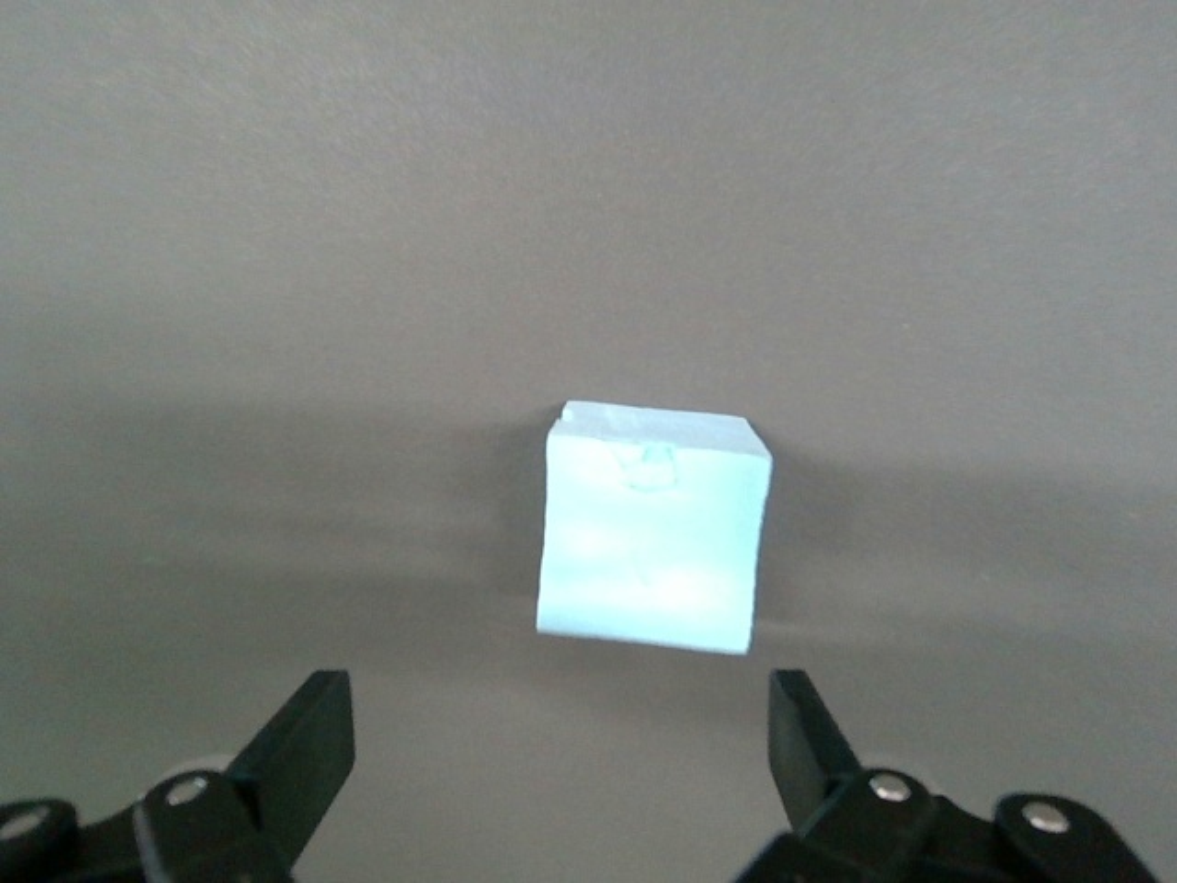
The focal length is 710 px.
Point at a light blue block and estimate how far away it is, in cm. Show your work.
Pixel: (655, 492)
Edges: (546, 514), (758, 537)
Apparent span = √((758 - 546)² + (537 - 514)²) = 213 px
Actual span ≈ 5.9 cm
Depth = focal length × actual span / apparent span = 710 × 5.9 / 213 = 19.7 cm
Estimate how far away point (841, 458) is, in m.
0.244
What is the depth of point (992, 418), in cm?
23.8
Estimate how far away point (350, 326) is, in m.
0.239
